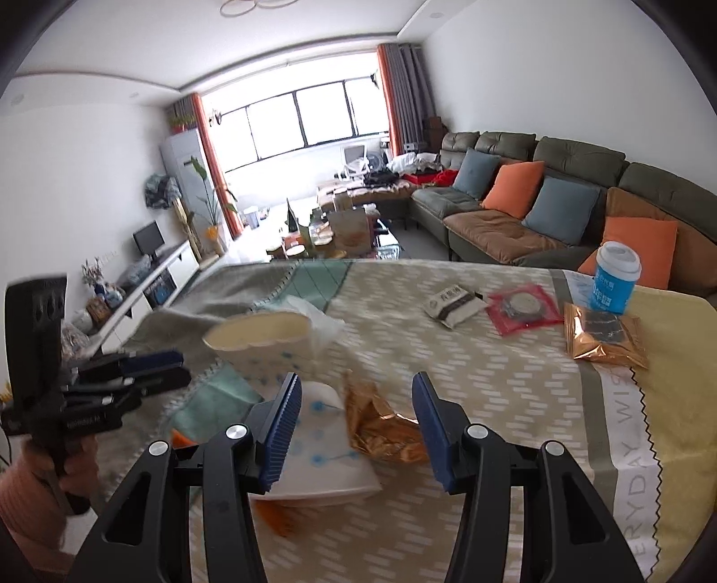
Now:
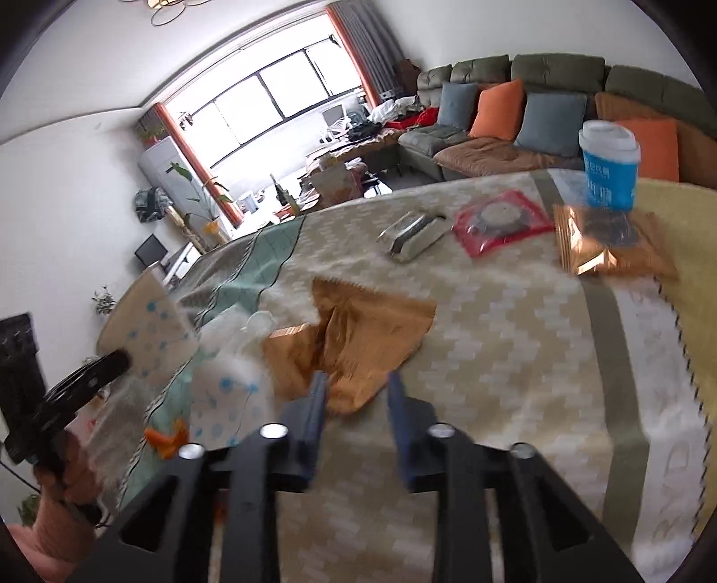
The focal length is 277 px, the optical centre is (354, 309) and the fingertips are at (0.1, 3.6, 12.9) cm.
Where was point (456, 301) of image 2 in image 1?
[490, 367]
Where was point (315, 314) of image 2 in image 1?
[371, 357]
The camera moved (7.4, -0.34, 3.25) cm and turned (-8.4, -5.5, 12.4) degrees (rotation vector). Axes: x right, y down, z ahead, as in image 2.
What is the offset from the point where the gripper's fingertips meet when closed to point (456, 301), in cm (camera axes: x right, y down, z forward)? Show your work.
Match in image 1: (490, 367)
Lens distortion: too large to triangulate
Estimated depth ≈ 16.8 cm
Right of the camera ≈ 6.5 cm
Down from the camera ≈ -0.5 cm
From the fingertips = (right, down, depth) − fingertips = (6.5, -0.5, 16.8) − (0.1, 3.6, 12.9) = (6.4, -4.1, 3.9) cm
If I closed now, would that point be between the fingertips? no
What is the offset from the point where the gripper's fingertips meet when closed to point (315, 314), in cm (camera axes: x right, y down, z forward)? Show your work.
Match in image 1: (371, 357)
Lens distortion: small
Corrected for the turn = (371, 357) rotated by (8.4, 5.5, -12.4) degrees = (403, 309)
Parallax in x = 403 − 315 = 88 px
Pixels from centre = 403 − 354 = 49 px
Depth = (focal length × move right − pixels from centre × move ahead) ÷ parallax = (277 × 7.4 − 49 × 3.25) ÷ 88 = (2049.8 − 159.25) ÷ 88 = 1890.55 ÷ 88 = 21.5 cm
Right of the camera = (x − centre x) × depth ÷ focal length = (315 − 354) × 21.5 ÷ 277 = -3.0 cm
Down from the camera = (y − centre y) × depth ÷ focal length = (314 − 309) × 21.5 ÷ 277 = 0.4 cm
From the fingertips = (right, down, depth) − fingertips = (-3.0, 0.4, 21.5) − (0.1, 3.6, 12.9) = (-3.1, -3.2, 8.6) cm
If I closed now, would that point be between the fingertips? no
